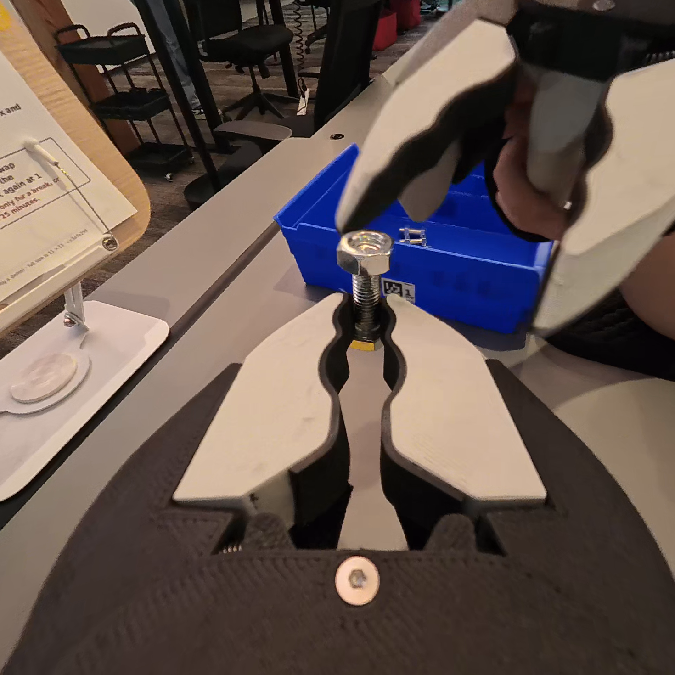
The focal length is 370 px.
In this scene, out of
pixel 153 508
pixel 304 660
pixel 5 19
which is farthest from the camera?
pixel 5 19

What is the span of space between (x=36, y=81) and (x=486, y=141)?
37.4 centimetres

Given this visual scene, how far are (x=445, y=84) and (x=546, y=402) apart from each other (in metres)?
0.308

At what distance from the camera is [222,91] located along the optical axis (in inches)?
137.79

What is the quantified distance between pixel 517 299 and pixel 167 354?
0.385m

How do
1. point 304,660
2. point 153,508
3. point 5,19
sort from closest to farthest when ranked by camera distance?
point 304,660, point 153,508, point 5,19

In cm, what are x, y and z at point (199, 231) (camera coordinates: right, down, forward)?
(-21.8, -17.5, 61.0)

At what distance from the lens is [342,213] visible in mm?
122

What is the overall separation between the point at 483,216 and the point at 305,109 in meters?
2.458

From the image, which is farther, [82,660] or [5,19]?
[5,19]

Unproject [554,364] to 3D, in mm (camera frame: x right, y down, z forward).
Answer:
(224, 26, 360)

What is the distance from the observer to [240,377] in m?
0.093

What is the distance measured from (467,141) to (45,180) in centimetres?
34.7

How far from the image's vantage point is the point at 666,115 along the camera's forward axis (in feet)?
0.294

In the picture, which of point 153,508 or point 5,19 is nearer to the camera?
point 153,508

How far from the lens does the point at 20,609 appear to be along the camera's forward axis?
298 mm

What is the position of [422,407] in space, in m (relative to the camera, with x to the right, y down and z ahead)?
(0.019, 0.015, 0.081)

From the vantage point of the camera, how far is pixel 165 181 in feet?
7.778

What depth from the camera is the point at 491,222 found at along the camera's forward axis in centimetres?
49.9

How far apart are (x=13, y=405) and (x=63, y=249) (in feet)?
0.633

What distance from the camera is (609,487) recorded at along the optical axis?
0.205 feet

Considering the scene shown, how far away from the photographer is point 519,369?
0.363 metres

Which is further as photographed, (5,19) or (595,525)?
(5,19)
